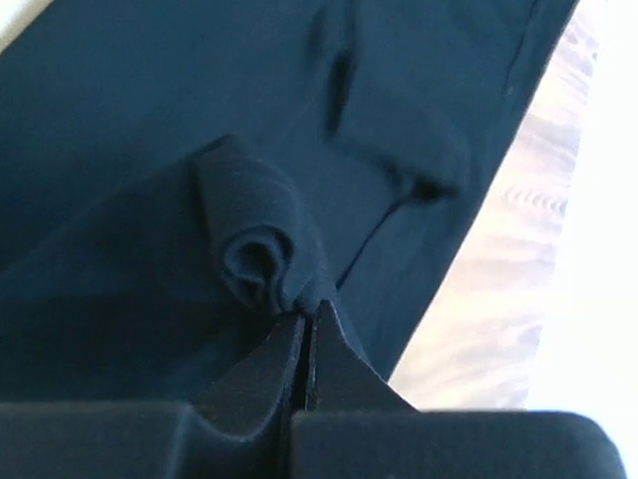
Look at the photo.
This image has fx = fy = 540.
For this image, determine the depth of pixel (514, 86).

The depth is 43.3 cm.

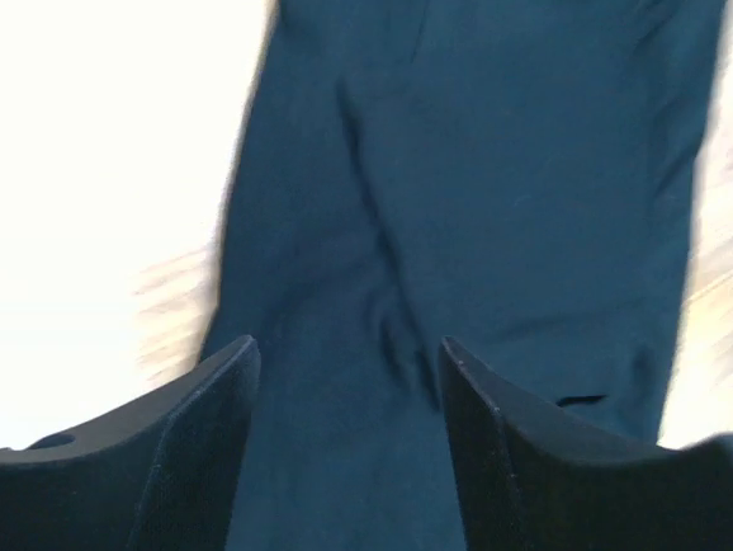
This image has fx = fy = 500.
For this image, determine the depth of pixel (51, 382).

The depth is 20.2 cm.

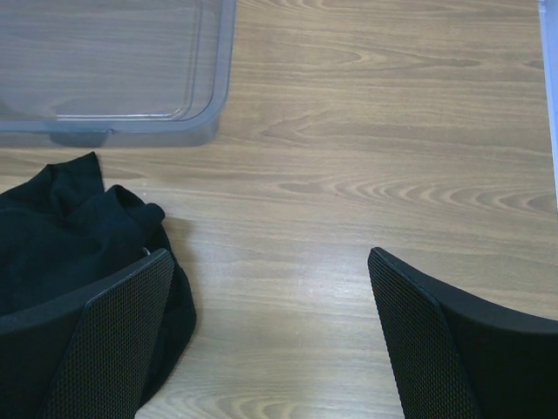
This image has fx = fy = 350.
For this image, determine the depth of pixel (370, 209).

The depth is 34.8 cm.

